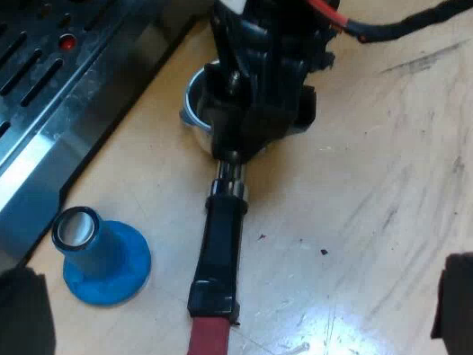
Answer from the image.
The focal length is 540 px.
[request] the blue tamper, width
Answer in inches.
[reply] Approx. 1.9 in
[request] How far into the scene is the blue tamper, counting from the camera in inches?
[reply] Approx. 11.3 in
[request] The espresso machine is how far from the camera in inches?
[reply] Approx. 12.7 in
